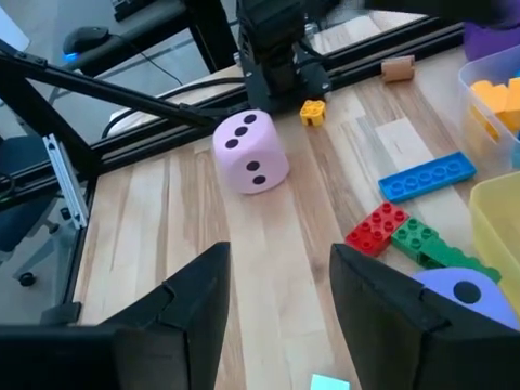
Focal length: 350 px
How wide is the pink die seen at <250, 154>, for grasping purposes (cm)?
8 cm

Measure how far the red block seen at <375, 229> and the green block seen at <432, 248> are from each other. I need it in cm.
6 cm

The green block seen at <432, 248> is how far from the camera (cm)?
33 cm

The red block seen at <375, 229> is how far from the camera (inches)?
14 in

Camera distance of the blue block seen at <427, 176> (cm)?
39 cm

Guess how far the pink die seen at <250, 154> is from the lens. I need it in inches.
17 in

